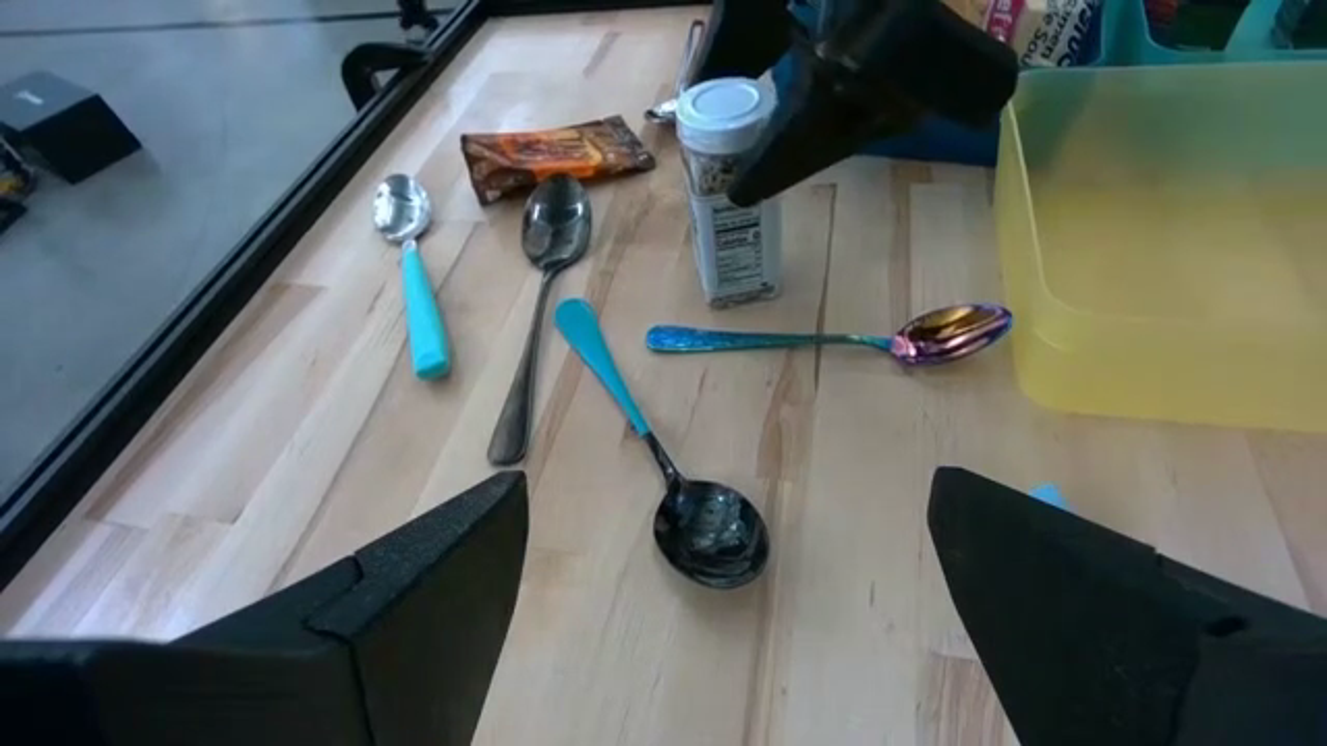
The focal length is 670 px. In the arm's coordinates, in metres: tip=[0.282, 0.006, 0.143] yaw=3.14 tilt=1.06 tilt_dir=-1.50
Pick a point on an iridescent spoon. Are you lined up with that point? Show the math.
Iridescent spoon: pixel (832, 338)
Going straight down, the gripper lands at: (763, 733)
Offset right in the picture ≈ 0.052 m
Offset up in the picture ≈ 0.178 m
Picture right, in the arm's axes = (cos(yaw), sin(yaw)) = (cos(3.14), sin(3.14)) = (-1.000, 0.002)
Picture up, in the arm's axes = (-sin(yaw), cos(yaw)) = (-0.002, -1.000)
Move = offset right × picture right + offset up × picture up = 0.052 × (-1.000, 0.002) + 0.178 × (-0.002, -1.000) = (-0.052, -0.178) m
New position = tip + move = (0.282, 0.006) + (-0.052, -0.178) = (0.230, -0.172) m
Length of the move = √((-0.052)² + (-0.178)²) = 0.185 m
Lined up (within 0.02 m)? 0.185 ≥ 0.02, so no
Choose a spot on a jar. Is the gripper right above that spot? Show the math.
Jar: pixel (728, 191)
Going straight down, the gripper lands at: (763, 733)
Offset right in the picture ≈ 0.007 m (measured parallel to the ground, though from here the point appears left of the landing spot)
Offset up in the picture ≈ 0.192 m
Picture right, in the arm's axes = (cos(yaw), sin(yaw)) = (cos(3.14), sin(3.14)) = (-1.000, 0.002)
Picture up, in the arm's axes = (-sin(yaw), cos(yaw)) = (-0.002, -1.000)
Move = offset right × picture right + offset up × picture up = 0.007 × (-1.000, 0.002) + 0.192 × (-0.002, -1.000) = (-0.007, -0.192) m
New position = tip + move = (0.282, 0.006) + (-0.007, -0.192) = (0.275, -0.186) m
Length of the move = √((-0.007)² + (-0.192)²) = 0.192 m
Lined up (within 0.02 m)? 0.192 ≥ 0.02, so no
